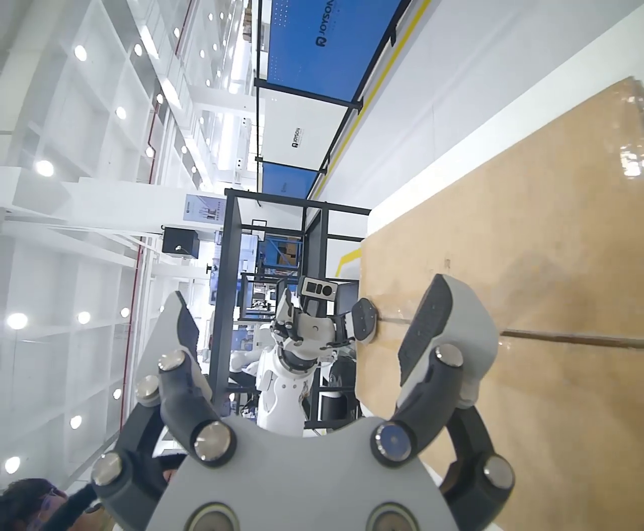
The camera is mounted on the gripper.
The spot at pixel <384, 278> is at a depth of 30.3 centimetres.
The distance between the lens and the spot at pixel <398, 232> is 28.1 centimetres.
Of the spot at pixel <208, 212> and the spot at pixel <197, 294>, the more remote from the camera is the spot at pixel <197, 294>.
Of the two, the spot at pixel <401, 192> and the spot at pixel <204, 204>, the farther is the spot at pixel <204, 204>.
